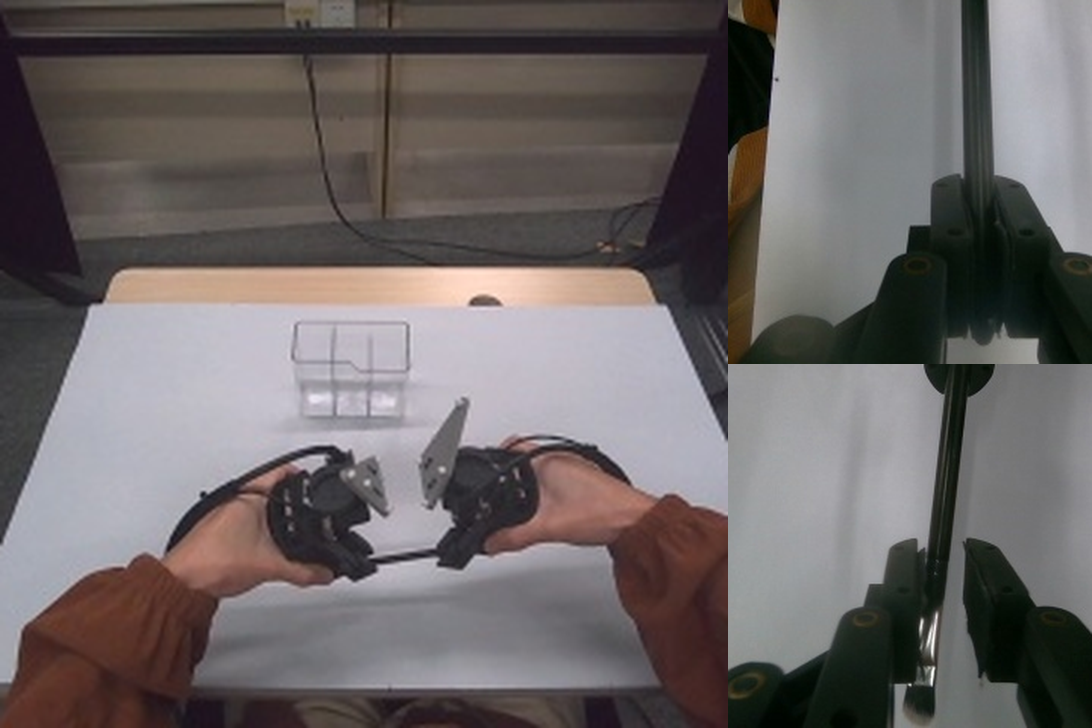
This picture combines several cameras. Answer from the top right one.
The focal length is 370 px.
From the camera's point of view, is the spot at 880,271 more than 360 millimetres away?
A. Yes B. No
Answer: B. No
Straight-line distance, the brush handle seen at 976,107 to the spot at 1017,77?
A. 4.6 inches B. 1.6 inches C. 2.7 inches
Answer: C. 2.7 inches
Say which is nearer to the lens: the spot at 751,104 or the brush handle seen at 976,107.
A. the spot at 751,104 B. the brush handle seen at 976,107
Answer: B. the brush handle seen at 976,107
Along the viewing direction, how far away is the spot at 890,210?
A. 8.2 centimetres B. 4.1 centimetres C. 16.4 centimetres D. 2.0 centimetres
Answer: C. 16.4 centimetres
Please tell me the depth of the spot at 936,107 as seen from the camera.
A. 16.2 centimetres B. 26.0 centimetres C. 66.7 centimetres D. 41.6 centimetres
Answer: A. 16.2 centimetres
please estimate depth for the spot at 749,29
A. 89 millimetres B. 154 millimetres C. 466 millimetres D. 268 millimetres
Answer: D. 268 millimetres
